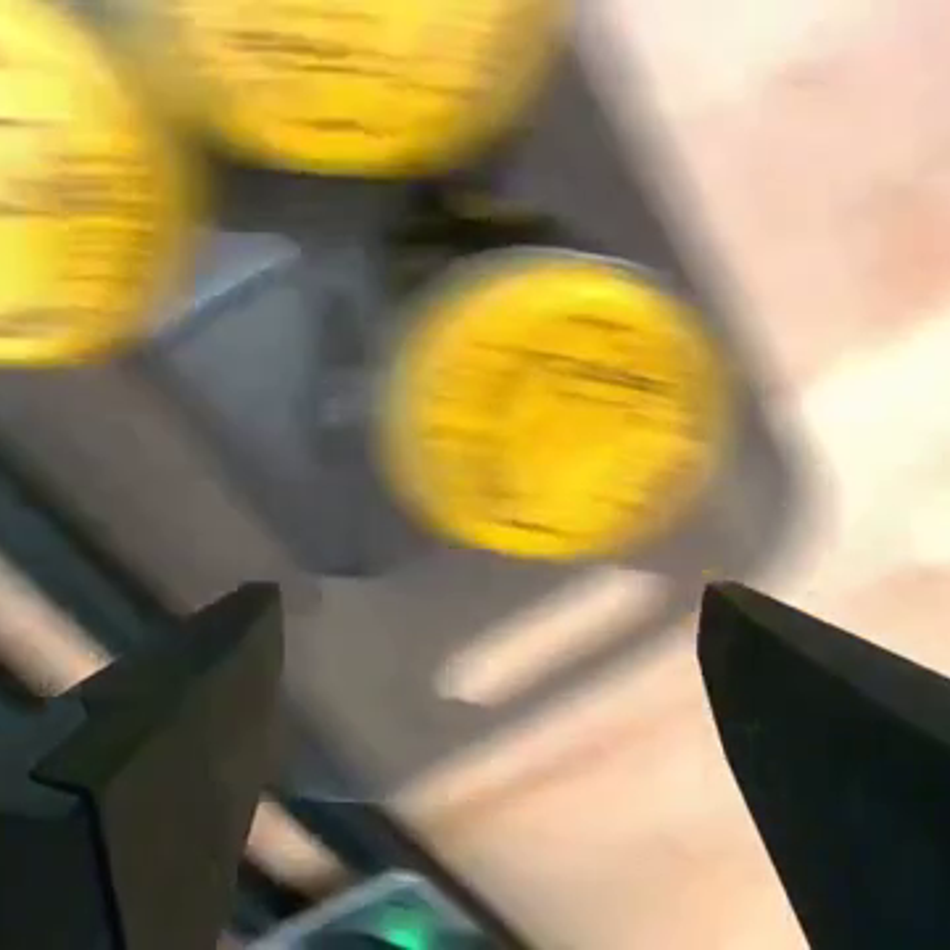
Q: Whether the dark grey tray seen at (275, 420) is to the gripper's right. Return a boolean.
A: False
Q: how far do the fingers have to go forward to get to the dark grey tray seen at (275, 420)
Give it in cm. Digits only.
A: 14.3
